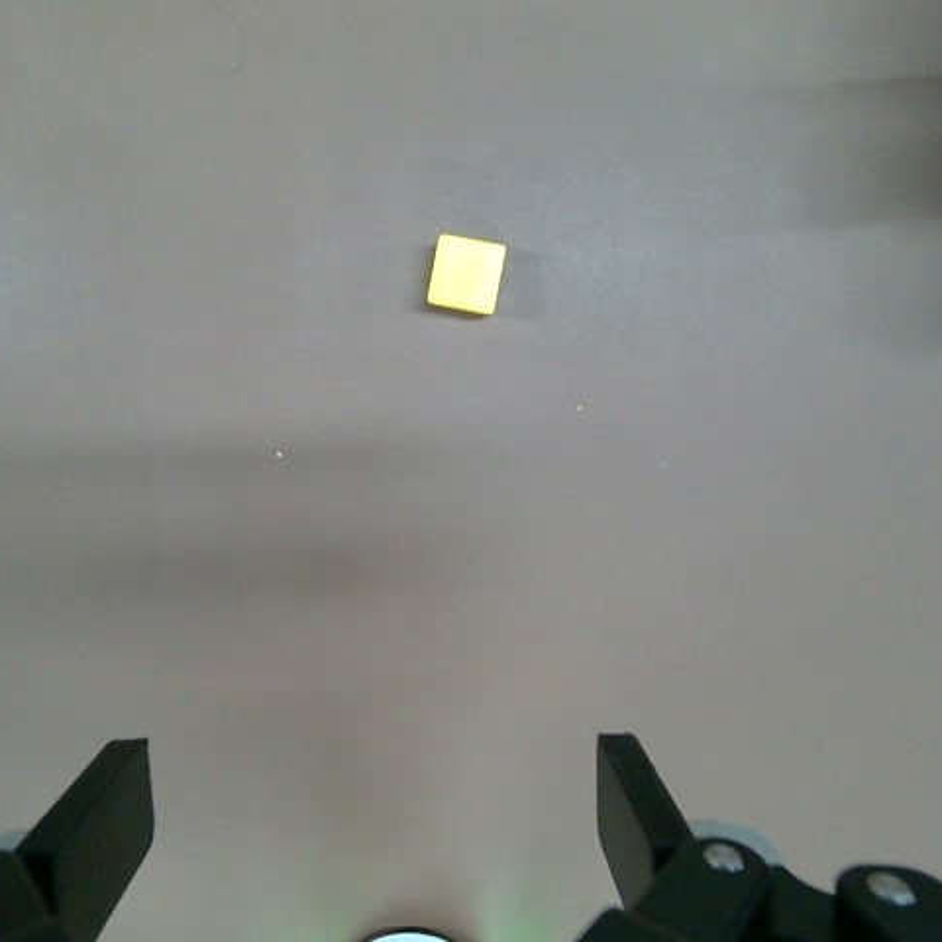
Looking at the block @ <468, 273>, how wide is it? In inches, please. 2 in.
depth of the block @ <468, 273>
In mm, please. 550 mm.
